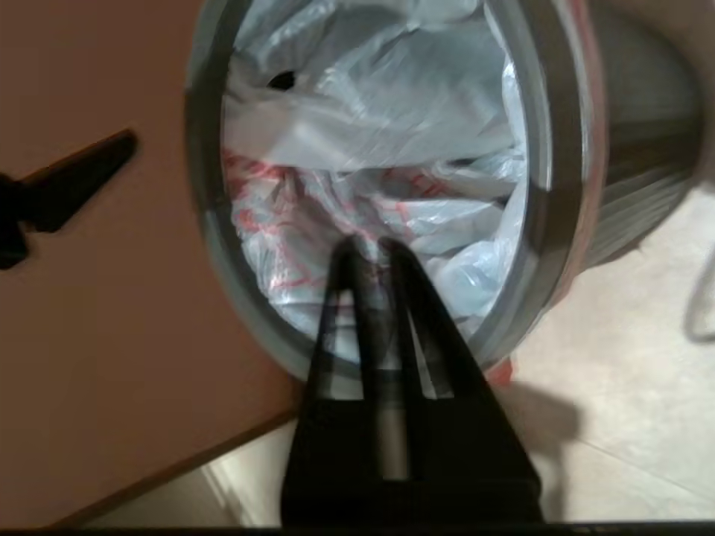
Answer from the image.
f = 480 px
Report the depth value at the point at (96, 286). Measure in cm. approximately 60.7 centimeters
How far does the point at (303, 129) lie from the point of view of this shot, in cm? approximately 28.4 centimeters
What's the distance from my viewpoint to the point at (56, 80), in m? approximately 0.534 meters
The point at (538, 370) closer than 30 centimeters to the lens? nope
